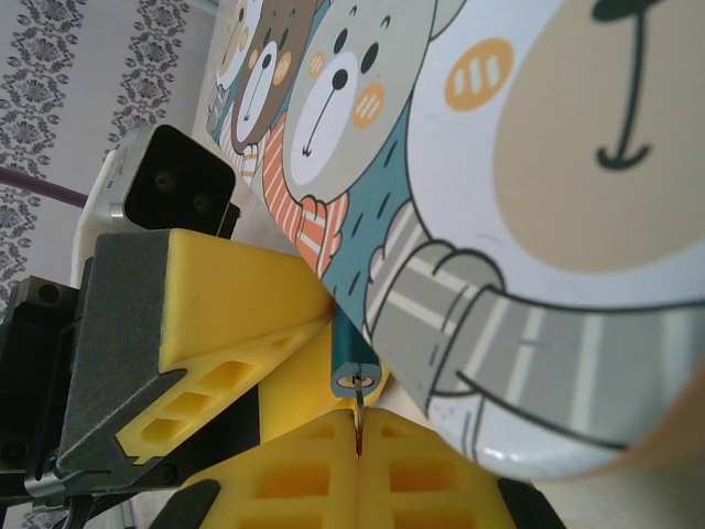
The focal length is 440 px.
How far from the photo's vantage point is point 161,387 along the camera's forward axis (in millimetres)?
86

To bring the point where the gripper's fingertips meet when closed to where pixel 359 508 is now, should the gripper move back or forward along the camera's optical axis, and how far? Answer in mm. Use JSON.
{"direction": "back", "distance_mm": 36}

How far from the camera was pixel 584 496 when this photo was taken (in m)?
0.095

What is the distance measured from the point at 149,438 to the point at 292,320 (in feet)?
0.144

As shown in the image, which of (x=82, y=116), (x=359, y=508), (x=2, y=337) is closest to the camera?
(x=359, y=508)

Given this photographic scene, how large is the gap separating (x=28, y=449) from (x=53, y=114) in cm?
65.7

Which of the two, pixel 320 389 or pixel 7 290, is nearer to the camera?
pixel 320 389

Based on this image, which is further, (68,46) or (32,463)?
(68,46)

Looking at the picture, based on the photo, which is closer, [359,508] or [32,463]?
[359,508]

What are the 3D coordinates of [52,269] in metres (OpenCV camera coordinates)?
(-0.430, 0.000, 0.614)

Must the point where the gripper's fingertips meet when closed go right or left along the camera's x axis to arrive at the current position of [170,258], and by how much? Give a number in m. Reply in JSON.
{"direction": "left", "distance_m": 0.041}

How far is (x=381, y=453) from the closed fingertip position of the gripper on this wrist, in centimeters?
2.3

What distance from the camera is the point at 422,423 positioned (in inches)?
5.54

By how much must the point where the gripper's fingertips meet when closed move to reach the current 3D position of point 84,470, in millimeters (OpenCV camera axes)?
(-61, 10, 3)

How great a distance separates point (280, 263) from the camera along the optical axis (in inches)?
3.95

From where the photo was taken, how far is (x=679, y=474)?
82 millimetres

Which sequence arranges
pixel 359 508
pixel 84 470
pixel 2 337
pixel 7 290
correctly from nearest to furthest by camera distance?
pixel 359 508 → pixel 84 470 → pixel 2 337 → pixel 7 290

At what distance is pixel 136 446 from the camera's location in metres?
0.098

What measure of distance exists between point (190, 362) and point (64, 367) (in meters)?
0.062

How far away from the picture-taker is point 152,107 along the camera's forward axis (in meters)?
0.675

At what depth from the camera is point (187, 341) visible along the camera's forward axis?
86 mm

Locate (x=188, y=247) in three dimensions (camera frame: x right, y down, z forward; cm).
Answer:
(-3.7, -0.5, 9.7)

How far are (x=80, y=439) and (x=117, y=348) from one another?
0.75 inches

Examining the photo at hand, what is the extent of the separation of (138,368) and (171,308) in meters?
0.014

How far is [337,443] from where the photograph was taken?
2.94 inches

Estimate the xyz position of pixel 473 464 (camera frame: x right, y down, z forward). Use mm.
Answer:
(19, 30, 67)

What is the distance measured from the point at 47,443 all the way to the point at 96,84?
0.684 meters
